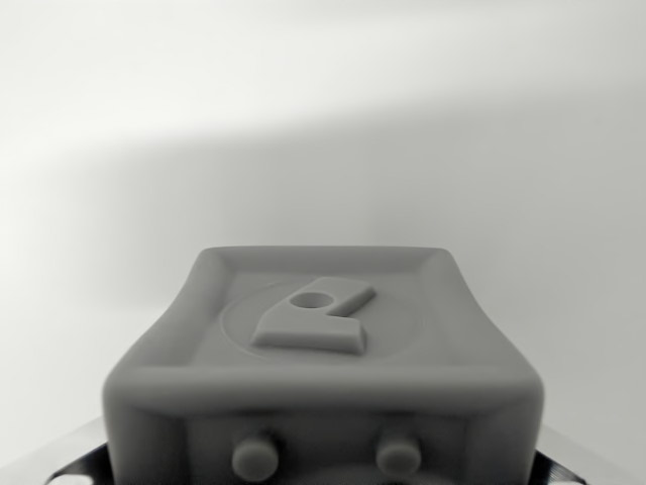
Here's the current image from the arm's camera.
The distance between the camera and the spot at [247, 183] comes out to 12.8 centimeters.
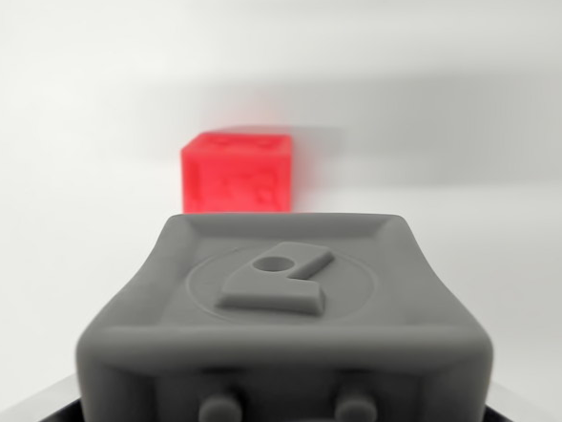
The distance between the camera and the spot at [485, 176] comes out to 28.6 centimeters.
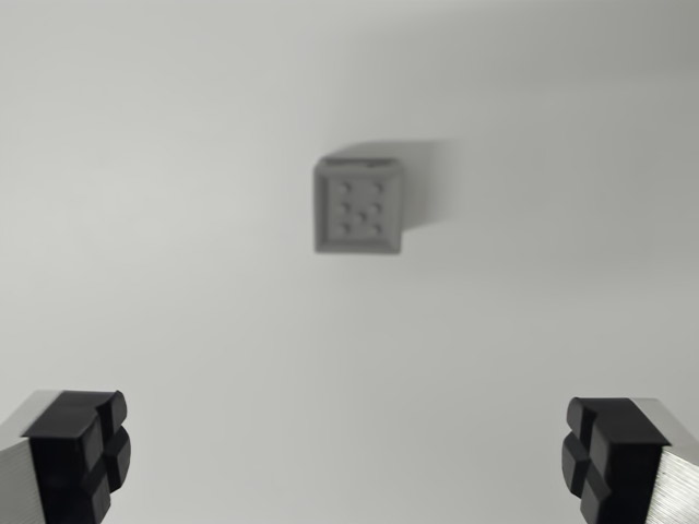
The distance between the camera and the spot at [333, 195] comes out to 33.8 centimeters.
